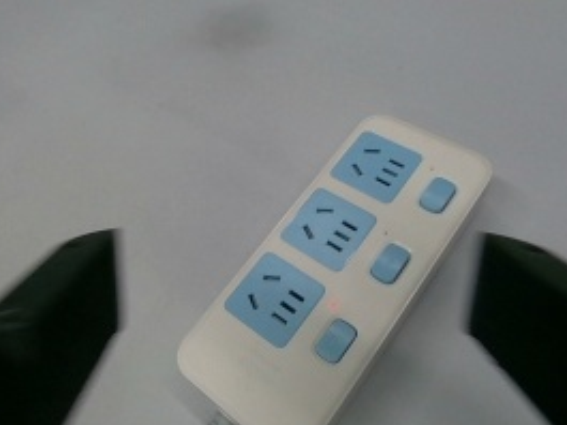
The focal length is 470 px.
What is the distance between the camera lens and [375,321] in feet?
0.643

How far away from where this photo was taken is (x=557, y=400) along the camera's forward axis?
78 mm

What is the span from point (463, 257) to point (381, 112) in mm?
102

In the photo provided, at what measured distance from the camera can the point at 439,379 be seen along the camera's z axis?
208mm

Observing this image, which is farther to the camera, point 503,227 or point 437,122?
point 437,122

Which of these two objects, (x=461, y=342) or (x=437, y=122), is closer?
(x=461, y=342)

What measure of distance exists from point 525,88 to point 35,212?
0.307 meters

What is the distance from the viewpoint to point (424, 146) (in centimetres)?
23.7

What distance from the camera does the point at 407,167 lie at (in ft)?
0.760

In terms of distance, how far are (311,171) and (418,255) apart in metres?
0.088

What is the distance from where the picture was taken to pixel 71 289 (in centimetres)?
7.2

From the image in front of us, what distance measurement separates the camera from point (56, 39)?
37.5 centimetres

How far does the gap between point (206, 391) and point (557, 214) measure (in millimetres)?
190

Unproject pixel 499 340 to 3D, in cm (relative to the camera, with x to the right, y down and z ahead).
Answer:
(4.0, 2.4, 9.0)

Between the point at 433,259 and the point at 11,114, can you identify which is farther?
the point at 11,114

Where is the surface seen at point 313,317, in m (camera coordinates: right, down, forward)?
(0.012, 0.045, 0.200)

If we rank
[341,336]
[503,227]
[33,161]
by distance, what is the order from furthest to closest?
1. [33,161]
2. [503,227]
3. [341,336]

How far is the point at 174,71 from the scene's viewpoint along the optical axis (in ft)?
1.093

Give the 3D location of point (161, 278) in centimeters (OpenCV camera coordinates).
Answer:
(-6.7, 3.6, 25.0)

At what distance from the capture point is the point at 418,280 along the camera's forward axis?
20.3 cm

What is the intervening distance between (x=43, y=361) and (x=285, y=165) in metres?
0.221

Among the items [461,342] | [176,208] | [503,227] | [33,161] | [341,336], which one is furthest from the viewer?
[33,161]

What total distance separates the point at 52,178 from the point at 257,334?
0.189 meters
